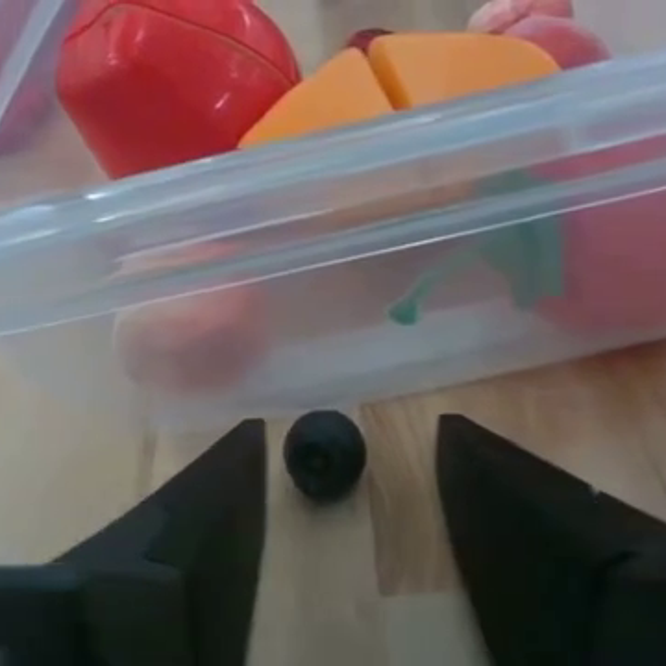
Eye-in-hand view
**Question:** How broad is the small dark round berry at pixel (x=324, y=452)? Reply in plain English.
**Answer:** The width across the small dark round berry at pixel (x=324, y=452) works out to 1.4 cm.

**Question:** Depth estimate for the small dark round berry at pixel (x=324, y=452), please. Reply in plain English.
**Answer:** The camera depth at the small dark round berry at pixel (x=324, y=452) is 9.9 cm.

